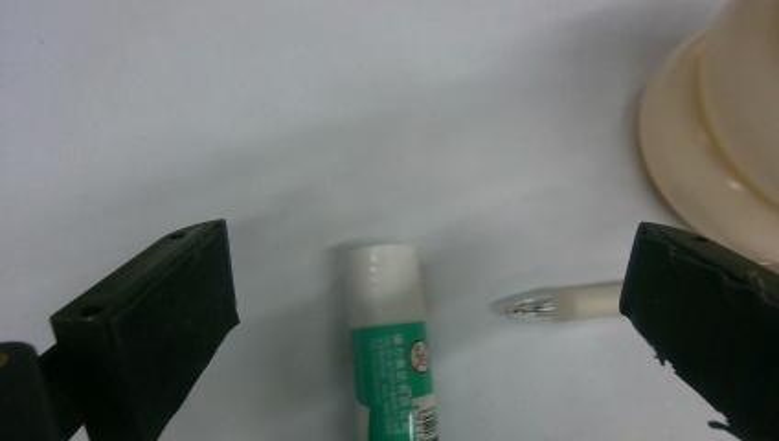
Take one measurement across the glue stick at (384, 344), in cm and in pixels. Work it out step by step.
Physical size ≈ 2.3 cm
Edge pixels: (351, 348), (426, 340)
Size in the image = √((426 - 351)² + (348 - 340)²) = 75 px
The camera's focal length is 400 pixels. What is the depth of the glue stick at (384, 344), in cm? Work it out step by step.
Distance = focal length · physical size / size in the image = 400 · 2.3 / 75 = 12.3 cm
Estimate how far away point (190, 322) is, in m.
0.075
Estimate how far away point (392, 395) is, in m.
0.115
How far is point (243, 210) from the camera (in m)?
0.153
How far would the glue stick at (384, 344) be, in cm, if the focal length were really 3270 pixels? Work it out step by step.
Distance = focal length · physical size / size in the image = 3270 · 2.3 / 75 = 100.3 cm
